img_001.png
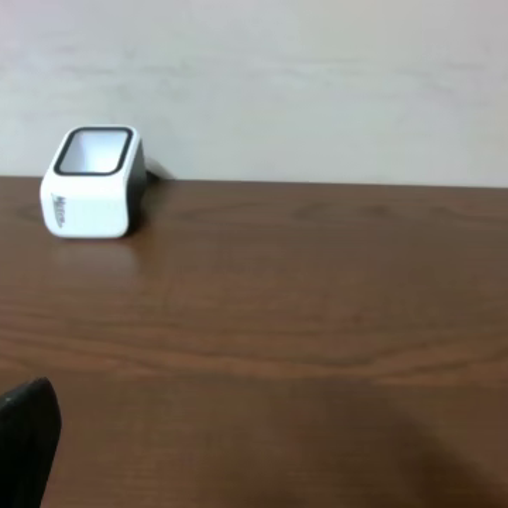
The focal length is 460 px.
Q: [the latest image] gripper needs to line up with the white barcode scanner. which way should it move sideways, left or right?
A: left
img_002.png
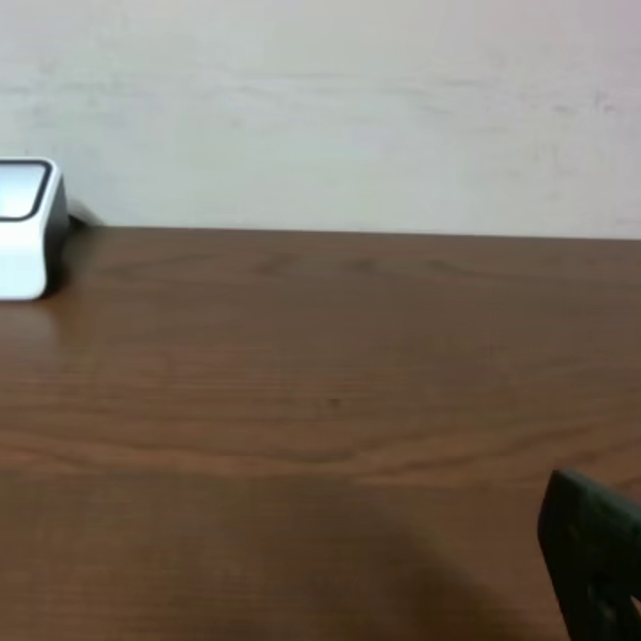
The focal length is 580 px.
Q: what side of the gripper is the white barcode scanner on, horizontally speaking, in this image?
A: left
